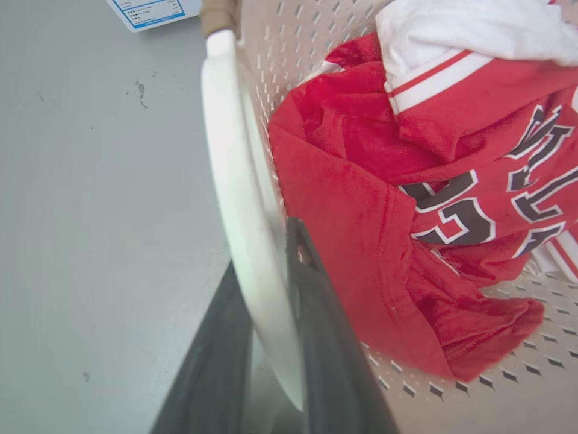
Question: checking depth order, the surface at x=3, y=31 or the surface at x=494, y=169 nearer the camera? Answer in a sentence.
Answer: In the depth comparison of the surface at x=3, y=31 and the surface at x=494, y=169, the closer one is the surface at x=494, y=169.

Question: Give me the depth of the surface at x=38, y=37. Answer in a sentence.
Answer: The distance from the camera to the surface at x=38, y=37 is 406 millimetres.

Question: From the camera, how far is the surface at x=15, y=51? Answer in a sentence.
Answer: The photo places the surface at x=15, y=51 at a depth of 408 millimetres.

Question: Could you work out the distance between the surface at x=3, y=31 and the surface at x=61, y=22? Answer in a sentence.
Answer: In the real scene, the surface at x=3, y=31 and the surface at x=61, y=22 are separated by 103 millimetres, point to point.

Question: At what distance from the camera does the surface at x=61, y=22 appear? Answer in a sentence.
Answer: The estimated depth of the surface at x=61, y=22 from the camera is 402 millimetres.

